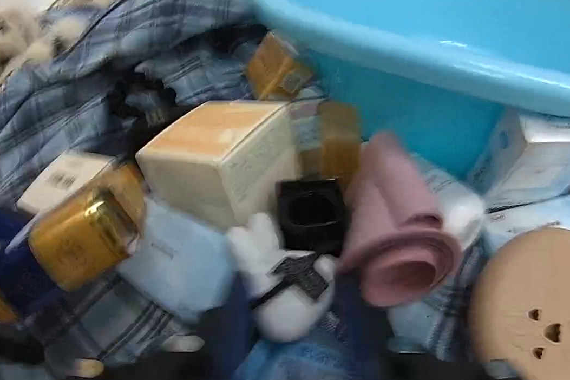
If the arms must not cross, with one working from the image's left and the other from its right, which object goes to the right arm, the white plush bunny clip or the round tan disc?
the round tan disc
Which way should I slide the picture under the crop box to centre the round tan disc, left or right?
left
